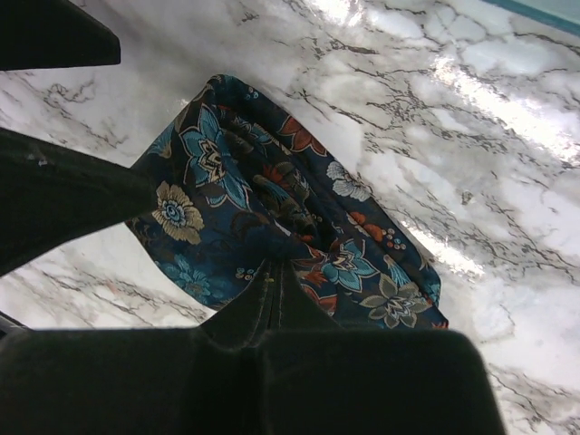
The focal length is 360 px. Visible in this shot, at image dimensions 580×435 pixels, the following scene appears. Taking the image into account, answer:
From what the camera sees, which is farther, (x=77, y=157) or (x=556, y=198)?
(x=556, y=198)

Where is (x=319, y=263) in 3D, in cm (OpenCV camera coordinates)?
(1.2, 1.9, 15.4)

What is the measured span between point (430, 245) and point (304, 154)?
0.081 meters

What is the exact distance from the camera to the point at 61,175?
8.3cm

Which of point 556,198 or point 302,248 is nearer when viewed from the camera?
point 302,248

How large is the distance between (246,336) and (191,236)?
7.4 centimetres

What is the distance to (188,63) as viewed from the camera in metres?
0.173

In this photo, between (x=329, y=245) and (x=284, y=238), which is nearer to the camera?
(x=284, y=238)

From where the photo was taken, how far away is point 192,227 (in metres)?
0.135

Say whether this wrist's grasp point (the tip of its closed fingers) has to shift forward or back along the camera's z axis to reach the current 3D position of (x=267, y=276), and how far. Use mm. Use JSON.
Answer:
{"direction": "back", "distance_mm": 29}

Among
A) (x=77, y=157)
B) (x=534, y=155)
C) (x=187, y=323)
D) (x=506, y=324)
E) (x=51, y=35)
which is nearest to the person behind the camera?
(x=77, y=157)

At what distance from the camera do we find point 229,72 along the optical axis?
17.1 centimetres

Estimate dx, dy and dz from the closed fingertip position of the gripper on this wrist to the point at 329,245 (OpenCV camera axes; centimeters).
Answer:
(2.4, -0.7, 2.3)

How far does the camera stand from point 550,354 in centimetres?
20.0

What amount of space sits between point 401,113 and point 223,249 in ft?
0.331

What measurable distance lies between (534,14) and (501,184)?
0.070 meters

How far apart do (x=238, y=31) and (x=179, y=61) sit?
3.4 cm

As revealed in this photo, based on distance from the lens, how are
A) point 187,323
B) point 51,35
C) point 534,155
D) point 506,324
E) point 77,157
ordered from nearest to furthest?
point 77,157 < point 51,35 < point 534,155 < point 506,324 < point 187,323

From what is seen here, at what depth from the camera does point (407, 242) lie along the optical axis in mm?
183

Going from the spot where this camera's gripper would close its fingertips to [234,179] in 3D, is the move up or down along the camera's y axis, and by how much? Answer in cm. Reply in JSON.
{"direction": "up", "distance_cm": 3.4}

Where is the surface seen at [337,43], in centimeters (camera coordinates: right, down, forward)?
(2.0, -7.8, 15.6)

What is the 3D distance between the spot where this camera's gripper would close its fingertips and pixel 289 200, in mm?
33

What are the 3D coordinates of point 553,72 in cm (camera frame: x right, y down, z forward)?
(10.7, -6.1, 14.5)

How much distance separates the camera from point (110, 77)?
18.4cm

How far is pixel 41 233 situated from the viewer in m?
0.092

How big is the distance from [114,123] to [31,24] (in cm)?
7.0

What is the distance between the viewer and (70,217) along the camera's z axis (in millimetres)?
93
